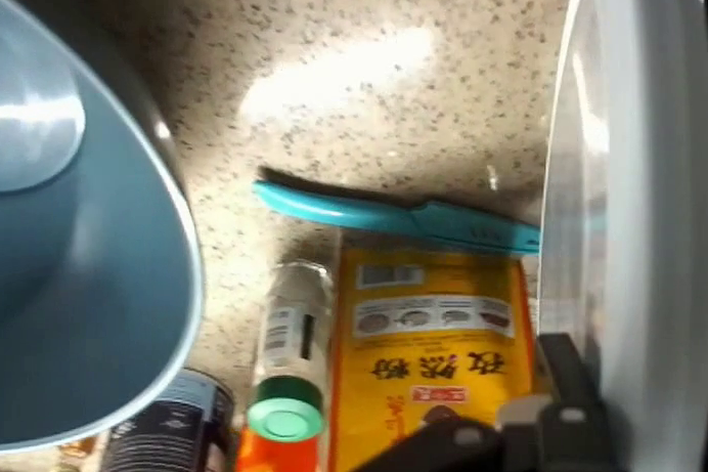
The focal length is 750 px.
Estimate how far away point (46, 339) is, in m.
0.425
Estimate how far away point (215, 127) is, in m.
0.408
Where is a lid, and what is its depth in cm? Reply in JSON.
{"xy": [284, 415], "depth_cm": 40.8}
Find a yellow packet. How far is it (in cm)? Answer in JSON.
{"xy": [434, 326], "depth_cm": 43.4}
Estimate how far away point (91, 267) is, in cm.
42.4
